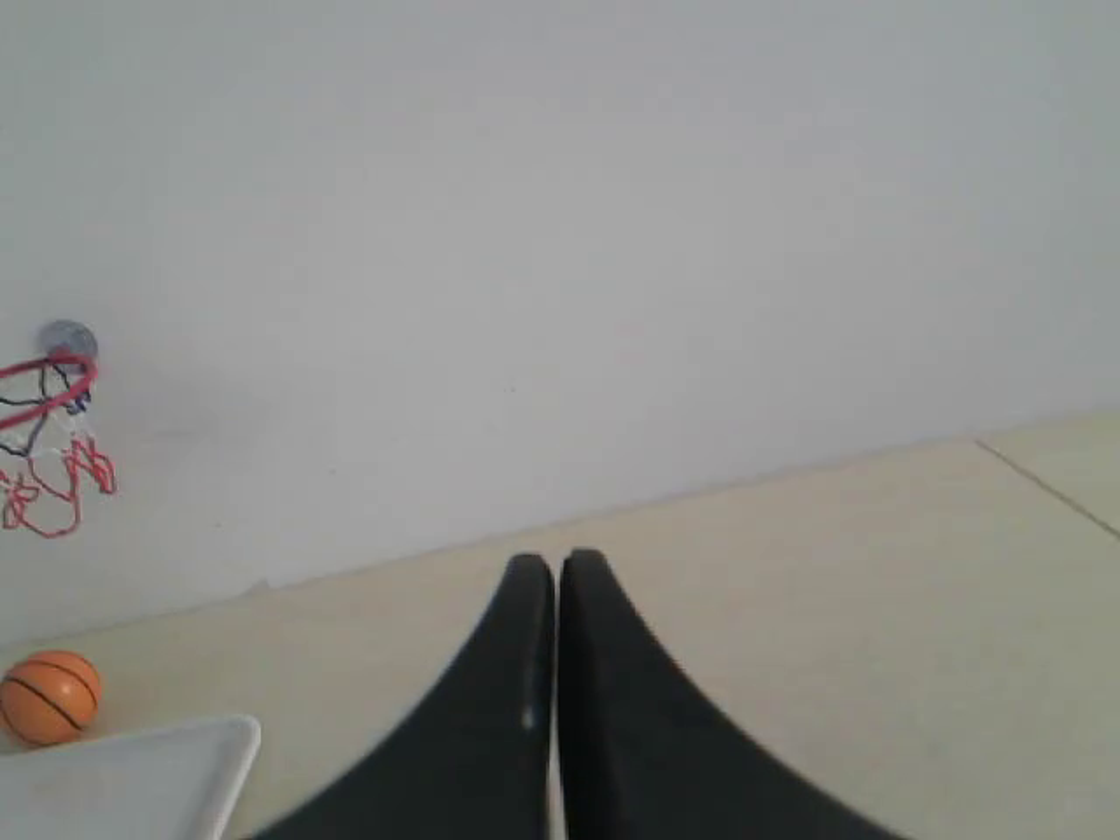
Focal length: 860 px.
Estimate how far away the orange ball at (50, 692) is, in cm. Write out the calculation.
Physical span ≈ 5.7 cm
Edge pixels: (50, 651), (50, 744)
Span in pixels = 744 − 651 = 93 px
Distance = focal length × physical span / span in pixels = 860 × 5.7 / 93 = 52.7 cm
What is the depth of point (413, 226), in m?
0.612
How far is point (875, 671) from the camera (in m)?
0.467
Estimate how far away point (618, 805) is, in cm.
6.4
